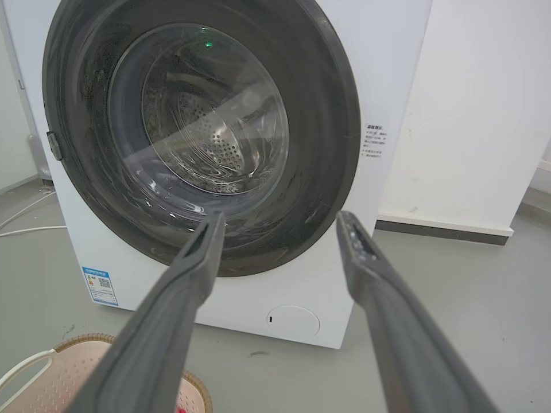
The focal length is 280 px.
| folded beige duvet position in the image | folded beige duvet not found |
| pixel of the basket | [59, 373] |
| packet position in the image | not in frame |
